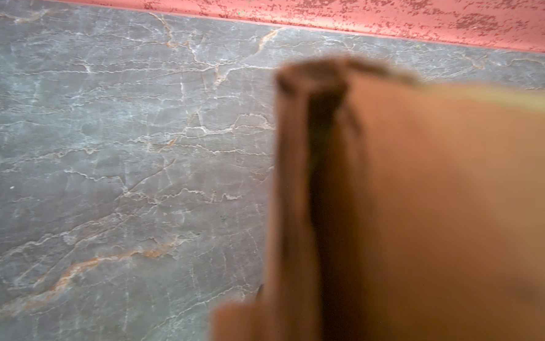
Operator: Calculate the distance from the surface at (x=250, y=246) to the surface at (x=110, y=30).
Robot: Approximately 0.280 m.
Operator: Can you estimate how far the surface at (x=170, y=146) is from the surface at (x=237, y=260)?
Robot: 0.113 m or so.
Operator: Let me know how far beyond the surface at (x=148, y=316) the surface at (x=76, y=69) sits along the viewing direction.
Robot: I'd say 0.079 m.
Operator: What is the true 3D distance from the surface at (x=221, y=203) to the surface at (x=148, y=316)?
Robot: roughly 0.086 m
